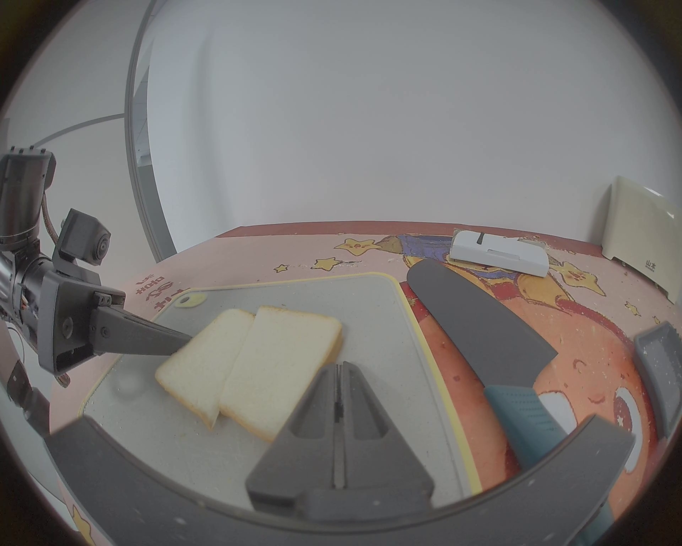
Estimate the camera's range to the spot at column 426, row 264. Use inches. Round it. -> About 8 in.
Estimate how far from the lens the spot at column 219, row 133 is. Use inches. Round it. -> I'd say 18 in.
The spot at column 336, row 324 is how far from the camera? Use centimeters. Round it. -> Somewhere near 11 cm.
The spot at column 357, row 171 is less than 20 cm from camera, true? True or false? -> False.
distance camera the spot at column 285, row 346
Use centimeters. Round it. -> 10 cm or so.
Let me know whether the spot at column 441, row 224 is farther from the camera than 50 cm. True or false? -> False.
